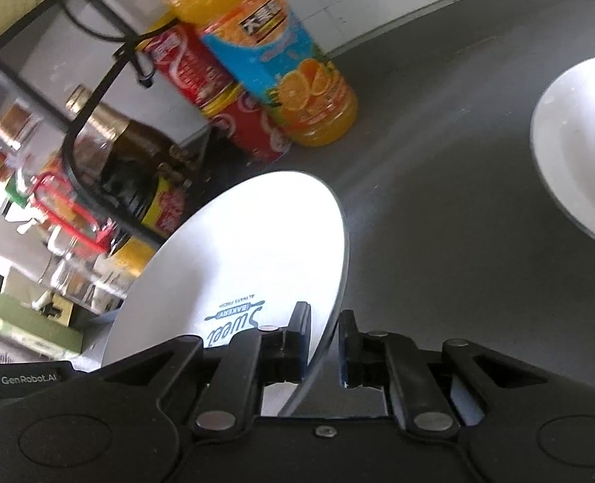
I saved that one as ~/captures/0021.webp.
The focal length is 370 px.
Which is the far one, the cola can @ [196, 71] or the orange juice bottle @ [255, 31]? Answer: the cola can
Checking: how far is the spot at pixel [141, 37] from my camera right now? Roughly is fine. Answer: roughly 291 mm
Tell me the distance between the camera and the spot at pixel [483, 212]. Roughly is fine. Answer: roughly 237 mm
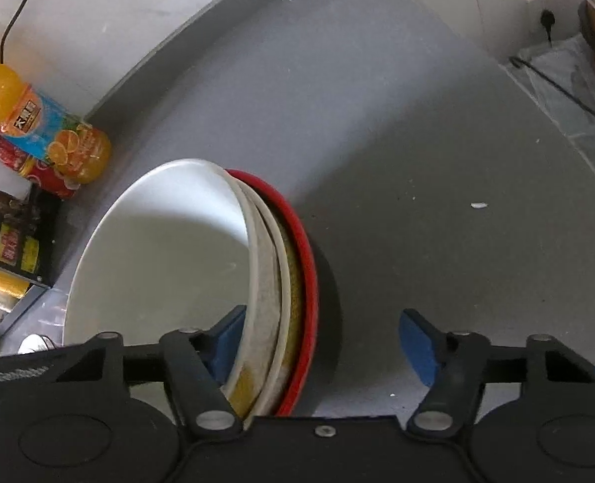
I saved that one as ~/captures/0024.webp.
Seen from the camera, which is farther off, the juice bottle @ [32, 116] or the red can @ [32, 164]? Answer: the red can
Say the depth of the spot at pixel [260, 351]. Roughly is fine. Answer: roughly 118 mm
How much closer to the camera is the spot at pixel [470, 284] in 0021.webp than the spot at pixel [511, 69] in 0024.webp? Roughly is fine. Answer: 238 mm
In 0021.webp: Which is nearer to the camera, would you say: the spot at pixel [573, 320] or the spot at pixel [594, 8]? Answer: the spot at pixel [573, 320]
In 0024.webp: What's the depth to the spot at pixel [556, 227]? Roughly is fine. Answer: roughly 172 mm
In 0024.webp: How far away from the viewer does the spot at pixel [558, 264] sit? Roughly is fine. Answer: roughly 166 mm
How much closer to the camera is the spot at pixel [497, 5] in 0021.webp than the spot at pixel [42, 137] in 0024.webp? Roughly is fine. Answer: 111 mm
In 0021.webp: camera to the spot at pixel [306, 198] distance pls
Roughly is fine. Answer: roughly 188 mm
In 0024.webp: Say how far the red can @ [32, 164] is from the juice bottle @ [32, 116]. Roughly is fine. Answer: roughly 102 mm
